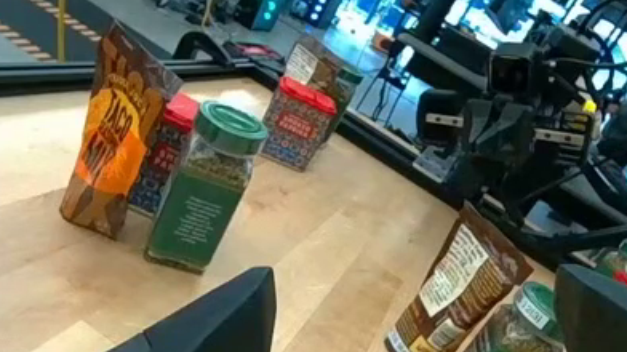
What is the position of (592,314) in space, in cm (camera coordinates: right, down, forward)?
(4.9, 2.4, 8.5)

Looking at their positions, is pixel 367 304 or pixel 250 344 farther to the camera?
pixel 367 304

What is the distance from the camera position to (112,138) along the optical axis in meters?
0.324

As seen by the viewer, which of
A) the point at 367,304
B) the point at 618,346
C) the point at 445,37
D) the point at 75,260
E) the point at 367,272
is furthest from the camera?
the point at 445,37

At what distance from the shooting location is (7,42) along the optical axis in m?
2.533

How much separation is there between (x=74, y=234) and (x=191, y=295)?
3.18 inches

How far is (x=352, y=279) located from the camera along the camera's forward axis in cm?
43.7

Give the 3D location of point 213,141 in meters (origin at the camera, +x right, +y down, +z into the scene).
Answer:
(-0.057, -0.019, 0.308)

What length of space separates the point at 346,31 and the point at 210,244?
4.716 m

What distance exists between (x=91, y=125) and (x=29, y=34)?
279.1cm

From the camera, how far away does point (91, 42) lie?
3126 mm

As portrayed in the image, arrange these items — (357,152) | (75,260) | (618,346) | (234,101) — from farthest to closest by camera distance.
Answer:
(357,152), (234,101), (75,260), (618,346)

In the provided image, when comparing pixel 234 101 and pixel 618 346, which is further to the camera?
pixel 234 101

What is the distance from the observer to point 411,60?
1097 millimetres

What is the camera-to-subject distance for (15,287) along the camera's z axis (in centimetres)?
27.7

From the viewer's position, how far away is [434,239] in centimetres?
59.9

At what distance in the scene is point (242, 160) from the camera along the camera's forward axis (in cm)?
31.7

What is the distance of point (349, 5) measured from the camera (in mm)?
4809

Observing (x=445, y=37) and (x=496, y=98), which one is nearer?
(x=496, y=98)

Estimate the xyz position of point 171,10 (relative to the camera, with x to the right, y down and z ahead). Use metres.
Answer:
(-1.183, -1.392, 4.576)

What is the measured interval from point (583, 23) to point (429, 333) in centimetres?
42.6

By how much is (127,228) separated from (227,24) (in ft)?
16.111

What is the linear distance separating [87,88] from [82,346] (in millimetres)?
312
